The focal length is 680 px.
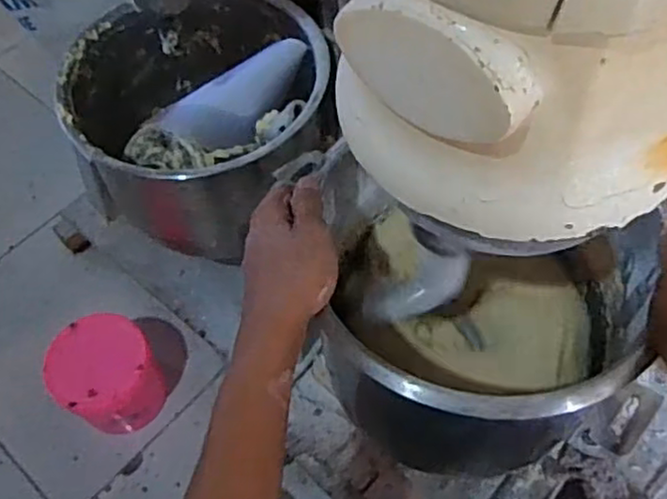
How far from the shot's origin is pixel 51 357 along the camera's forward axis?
81.5 cm

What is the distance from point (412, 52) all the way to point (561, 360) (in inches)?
15.13

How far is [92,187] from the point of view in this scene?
0.97m

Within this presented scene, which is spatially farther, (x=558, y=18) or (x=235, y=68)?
(x=235, y=68)

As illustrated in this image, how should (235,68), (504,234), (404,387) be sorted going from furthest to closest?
1. (235,68)
2. (404,387)
3. (504,234)

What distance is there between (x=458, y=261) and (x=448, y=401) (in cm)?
11.0

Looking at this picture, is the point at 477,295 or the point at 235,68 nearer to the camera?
the point at 477,295

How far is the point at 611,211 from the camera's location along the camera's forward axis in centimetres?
31.9

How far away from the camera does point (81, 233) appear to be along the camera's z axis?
998mm

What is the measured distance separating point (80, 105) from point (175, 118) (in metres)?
0.11

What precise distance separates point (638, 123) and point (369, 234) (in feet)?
1.19

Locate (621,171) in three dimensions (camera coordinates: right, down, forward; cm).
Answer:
(13.0, -3.5, 30.6)

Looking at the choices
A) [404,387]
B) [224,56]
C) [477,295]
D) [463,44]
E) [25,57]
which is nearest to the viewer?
[463,44]

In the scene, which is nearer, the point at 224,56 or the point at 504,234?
the point at 504,234

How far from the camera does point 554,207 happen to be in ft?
1.03

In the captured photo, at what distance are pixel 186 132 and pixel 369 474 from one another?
44.3cm

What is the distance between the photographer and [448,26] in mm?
252

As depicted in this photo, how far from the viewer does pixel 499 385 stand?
0.58m

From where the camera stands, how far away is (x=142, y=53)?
0.84 meters

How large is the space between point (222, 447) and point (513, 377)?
0.950ft

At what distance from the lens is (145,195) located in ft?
2.48

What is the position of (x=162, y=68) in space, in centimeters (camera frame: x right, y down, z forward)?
(-21.9, -23.2, 86.6)

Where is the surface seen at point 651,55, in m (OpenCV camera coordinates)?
(0.119, -0.073, 0.254)
